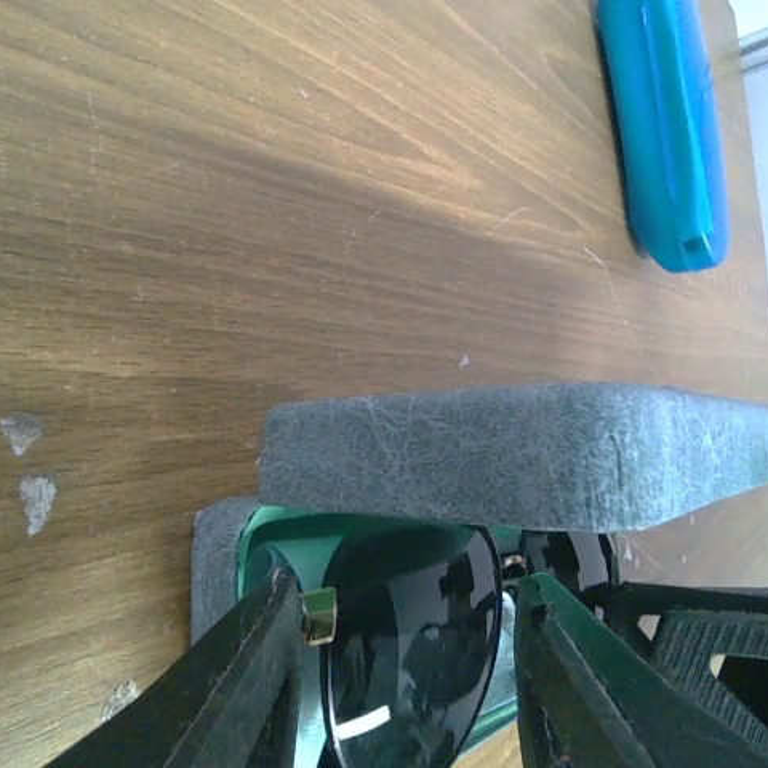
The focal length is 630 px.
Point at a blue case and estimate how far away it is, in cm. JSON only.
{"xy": [656, 56], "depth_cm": 29.3}
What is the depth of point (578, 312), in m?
0.261
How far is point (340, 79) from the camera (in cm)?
16.4
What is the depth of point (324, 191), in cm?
15.5
